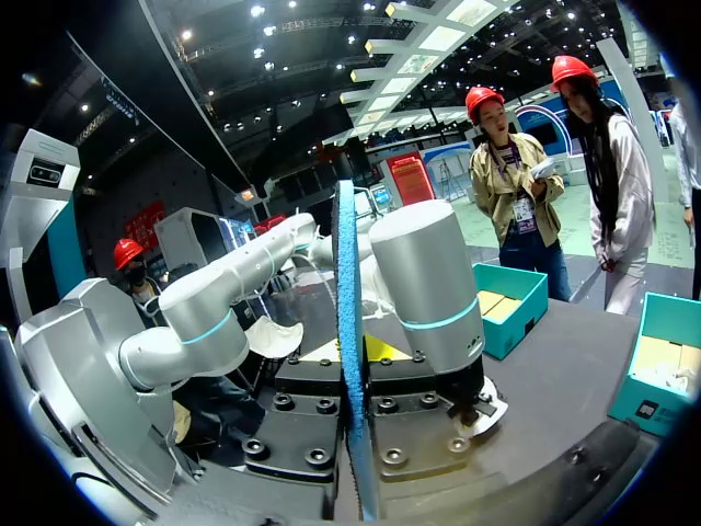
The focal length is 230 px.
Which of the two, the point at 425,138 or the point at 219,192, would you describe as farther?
the point at 425,138

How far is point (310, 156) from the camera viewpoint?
7.603 meters

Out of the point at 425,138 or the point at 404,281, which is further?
the point at 425,138

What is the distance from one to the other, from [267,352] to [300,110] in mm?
7307

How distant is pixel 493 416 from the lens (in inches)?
8.69

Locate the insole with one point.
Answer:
(349, 285)

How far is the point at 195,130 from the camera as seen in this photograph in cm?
493.7

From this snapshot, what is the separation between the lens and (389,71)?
5540mm

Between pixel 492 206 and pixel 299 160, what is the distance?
753.6cm

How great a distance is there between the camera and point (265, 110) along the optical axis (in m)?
5.829

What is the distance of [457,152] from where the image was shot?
776.2 centimetres

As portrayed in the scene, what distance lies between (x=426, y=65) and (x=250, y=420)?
29.053 feet

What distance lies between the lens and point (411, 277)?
210mm

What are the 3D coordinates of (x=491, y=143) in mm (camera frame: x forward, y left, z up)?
(965, -708, 571)

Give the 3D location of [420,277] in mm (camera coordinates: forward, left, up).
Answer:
(207, -59, -23)

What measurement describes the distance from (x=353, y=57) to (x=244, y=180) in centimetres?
559.4

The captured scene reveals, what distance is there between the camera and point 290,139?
7.214 m

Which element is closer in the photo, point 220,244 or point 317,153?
point 220,244
